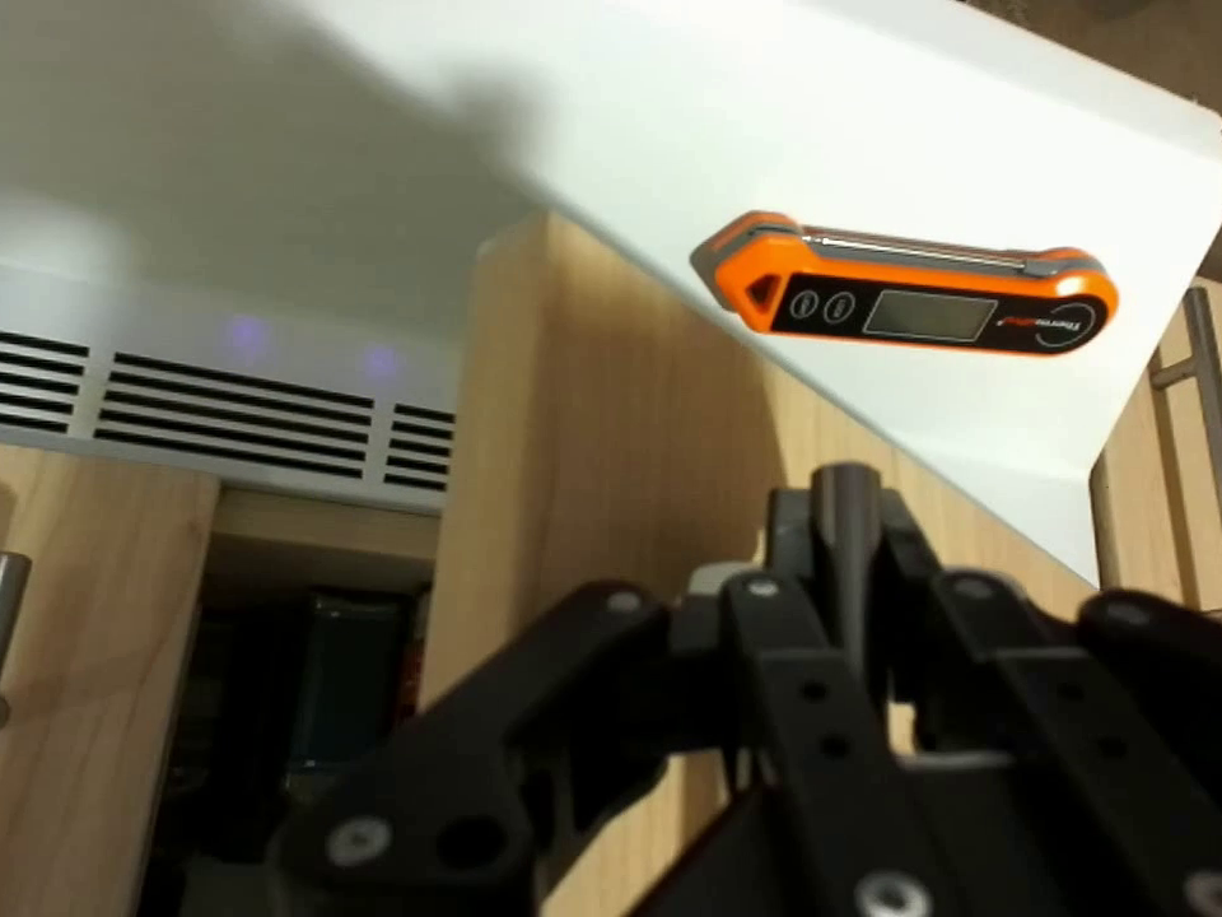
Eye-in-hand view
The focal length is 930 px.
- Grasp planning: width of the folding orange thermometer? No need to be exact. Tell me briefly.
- Roughly 4 centimetres.
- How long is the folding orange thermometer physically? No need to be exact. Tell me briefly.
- close to 16 centimetres
